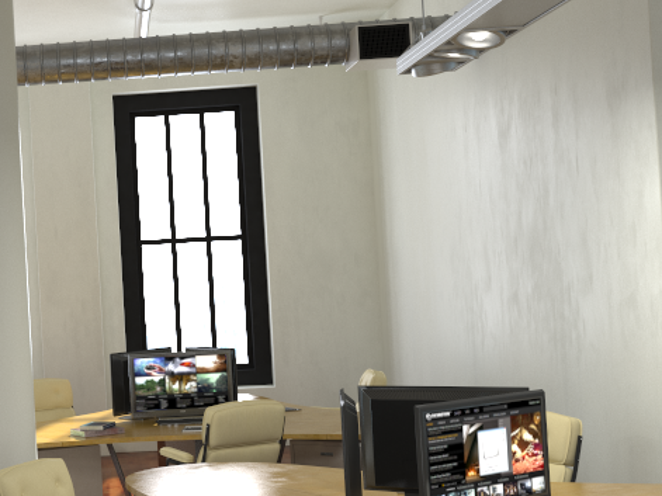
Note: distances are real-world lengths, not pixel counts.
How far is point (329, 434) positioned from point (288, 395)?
5.06m

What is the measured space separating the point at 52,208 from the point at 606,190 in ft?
22.7

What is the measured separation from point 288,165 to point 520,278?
4.88 metres

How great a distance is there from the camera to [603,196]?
8.05 m

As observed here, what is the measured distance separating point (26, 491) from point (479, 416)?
203 centimetres

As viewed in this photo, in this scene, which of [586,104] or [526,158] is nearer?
[586,104]

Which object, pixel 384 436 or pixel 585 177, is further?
pixel 585 177

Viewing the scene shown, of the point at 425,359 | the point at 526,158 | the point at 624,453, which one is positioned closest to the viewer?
the point at 624,453

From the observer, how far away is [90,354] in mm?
13322

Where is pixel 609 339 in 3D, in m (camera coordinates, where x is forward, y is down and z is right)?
(8.08, 0.55, 1.58)

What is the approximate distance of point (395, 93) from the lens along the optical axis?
12.9 metres

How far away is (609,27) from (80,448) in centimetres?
453

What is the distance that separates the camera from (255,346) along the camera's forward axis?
46.1 ft

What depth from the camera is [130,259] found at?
13844 millimetres

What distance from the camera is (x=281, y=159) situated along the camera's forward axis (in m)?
14.0

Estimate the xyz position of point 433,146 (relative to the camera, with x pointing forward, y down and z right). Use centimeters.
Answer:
(1167, -89, 85)

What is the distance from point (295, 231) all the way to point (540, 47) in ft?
17.8

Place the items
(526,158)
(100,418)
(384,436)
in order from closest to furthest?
(384,436) → (526,158) → (100,418)

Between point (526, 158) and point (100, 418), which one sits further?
point (100, 418)

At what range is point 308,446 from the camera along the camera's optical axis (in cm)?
929

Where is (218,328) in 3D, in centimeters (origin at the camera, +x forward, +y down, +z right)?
(2180, 138, -190)

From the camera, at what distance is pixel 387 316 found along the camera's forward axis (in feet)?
45.3

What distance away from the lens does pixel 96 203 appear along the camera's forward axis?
13.6 metres
